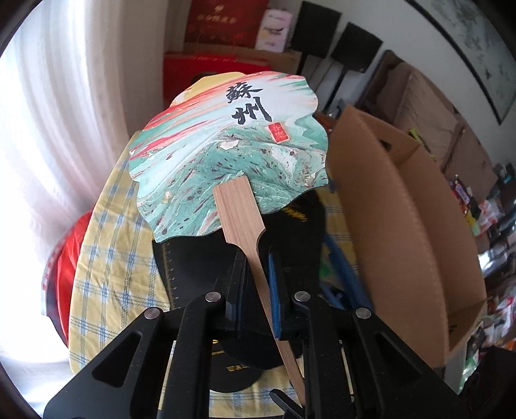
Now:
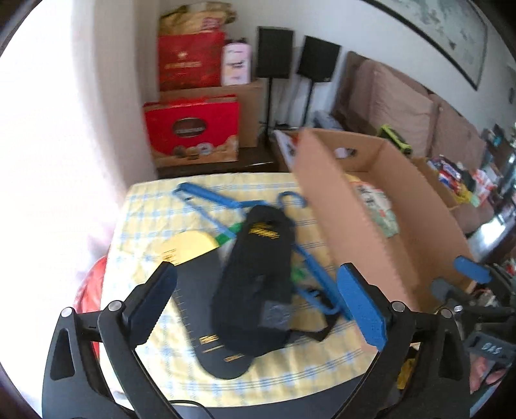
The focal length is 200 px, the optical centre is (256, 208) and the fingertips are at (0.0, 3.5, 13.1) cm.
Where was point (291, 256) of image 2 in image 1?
[321, 248]
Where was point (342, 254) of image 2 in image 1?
[373, 252]
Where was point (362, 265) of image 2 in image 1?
[397, 268]
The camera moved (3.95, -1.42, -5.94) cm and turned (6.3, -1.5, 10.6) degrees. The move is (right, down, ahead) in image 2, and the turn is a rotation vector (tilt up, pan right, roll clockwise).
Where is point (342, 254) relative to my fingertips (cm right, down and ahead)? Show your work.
Match in image 1: (373, 252)
Lens distortion: too large to triangulate
Depth by eye ~ 26.6 cm
Right of the camera ~ 12.6 cm
Down from the camera ~ 6.7 cm
From the fingertips = (right, down, depth) - fingertips = (12.6, 6.7, 26.6) - (0.0, 3.5, 13.1) = (12.6, 3.2, 13.5) cm
Between the fingers? no
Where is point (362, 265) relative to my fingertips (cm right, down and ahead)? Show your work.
Match in image 1: (397, 268)
Lens distortion: too large to triangulate
Depth by eye ~ 22.2 cm
Right of the camera ~ 13.5 cm
Down from the camera ~ 7.3 cm
From the fingertips = (right, down, depth) - fingertips = (13.5, 7.3, 22.2) - (0.0, 3.5, 13.1) = (13.5, 3.8, 9.1) cm
Between the fingers? no
